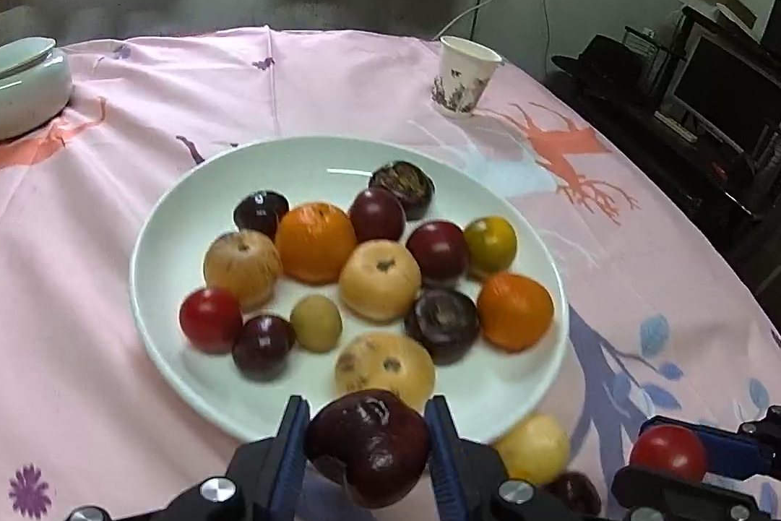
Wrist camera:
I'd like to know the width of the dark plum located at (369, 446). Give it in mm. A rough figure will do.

31

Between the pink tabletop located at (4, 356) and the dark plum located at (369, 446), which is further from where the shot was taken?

pink tabletop

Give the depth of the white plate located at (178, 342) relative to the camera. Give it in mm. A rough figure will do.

206

